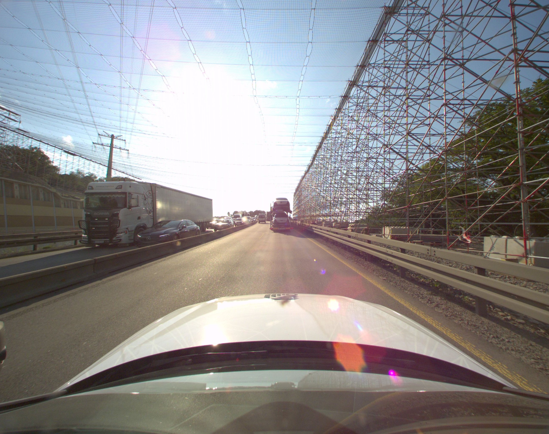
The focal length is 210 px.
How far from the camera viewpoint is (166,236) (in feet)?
34.8

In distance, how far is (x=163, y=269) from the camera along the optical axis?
627 centimetres

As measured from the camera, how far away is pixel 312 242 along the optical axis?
41.3 feet

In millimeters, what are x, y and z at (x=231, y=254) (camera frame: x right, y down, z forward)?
(-1946, 1597, 8606)

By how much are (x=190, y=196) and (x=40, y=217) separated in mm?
55523

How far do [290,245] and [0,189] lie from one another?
215 feet

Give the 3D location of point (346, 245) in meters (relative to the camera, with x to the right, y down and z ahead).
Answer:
(3.40, 1.47, 10.24)

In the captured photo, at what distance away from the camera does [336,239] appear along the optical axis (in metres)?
9.89

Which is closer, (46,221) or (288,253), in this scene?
(288,253)

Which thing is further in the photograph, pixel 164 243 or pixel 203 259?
pixel 164 243

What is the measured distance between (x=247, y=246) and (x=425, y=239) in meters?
9.97

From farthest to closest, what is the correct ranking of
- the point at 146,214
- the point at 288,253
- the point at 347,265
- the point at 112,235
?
1. the point at 146,214
2. the point at 112,235
3. the point at 288,253
4. the point at 347,265

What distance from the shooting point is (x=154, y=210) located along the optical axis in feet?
46.3

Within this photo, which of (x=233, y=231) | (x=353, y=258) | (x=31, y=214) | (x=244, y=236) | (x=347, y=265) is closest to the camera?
(x=347, y=265)

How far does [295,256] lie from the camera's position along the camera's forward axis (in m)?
7.96

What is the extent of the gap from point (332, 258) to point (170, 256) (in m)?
6.50

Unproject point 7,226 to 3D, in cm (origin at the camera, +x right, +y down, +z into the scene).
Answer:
(-5547, 215, 4206)

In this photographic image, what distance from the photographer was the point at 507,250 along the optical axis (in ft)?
22.8

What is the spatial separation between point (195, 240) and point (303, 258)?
292 inches

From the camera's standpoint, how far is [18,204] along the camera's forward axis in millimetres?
44486

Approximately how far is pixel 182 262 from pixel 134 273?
1.45 metres

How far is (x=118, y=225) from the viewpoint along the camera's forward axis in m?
11.1

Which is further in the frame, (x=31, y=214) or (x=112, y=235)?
(x=31, y=214)
